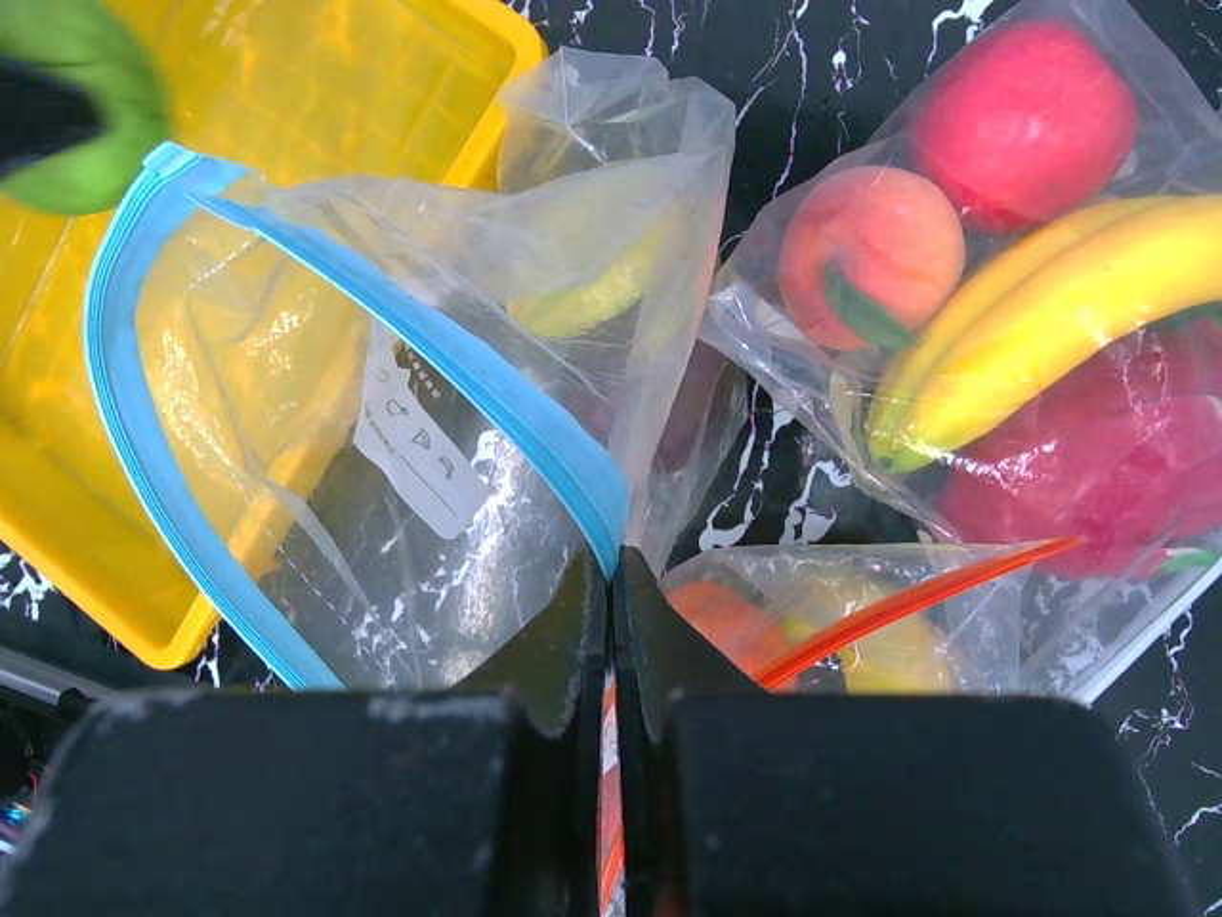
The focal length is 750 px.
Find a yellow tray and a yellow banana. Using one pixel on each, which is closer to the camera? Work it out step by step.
Yellow tray: pixel (298, 90), depth ≈ 40.6 cm
Yellow banana: pixel (1148, 266), depth ≈ 24.6 cm
Depths: 24.6 < 40.6
Answer: yellow banana
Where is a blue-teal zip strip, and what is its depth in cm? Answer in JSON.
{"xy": [176, 186], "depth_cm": 13.8}
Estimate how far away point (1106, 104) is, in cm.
27.1
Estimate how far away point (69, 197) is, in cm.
23.7
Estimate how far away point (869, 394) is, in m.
0.299
